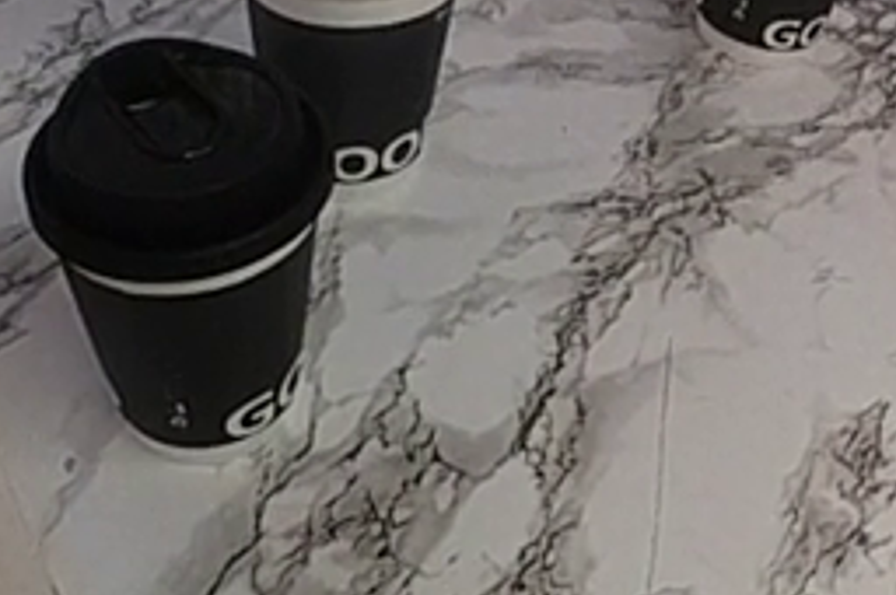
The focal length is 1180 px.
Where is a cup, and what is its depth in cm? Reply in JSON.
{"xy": [176, 169], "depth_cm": 29.6}
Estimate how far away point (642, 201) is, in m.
0.489
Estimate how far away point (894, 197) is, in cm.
51.5
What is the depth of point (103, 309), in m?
0.320
